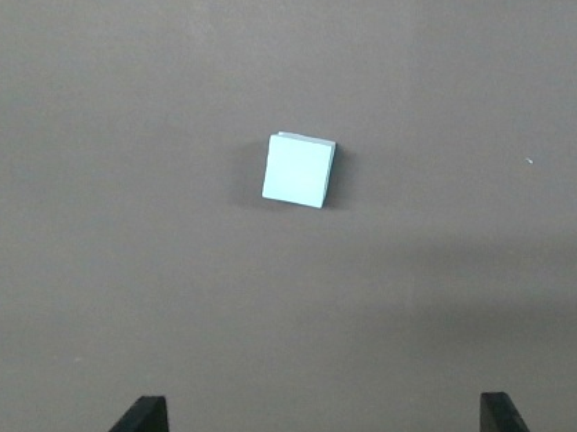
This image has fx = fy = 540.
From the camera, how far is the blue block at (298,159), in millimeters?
498 millimeters, roughly.
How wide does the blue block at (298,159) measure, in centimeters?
I'd estimate 5.9 centimeters.
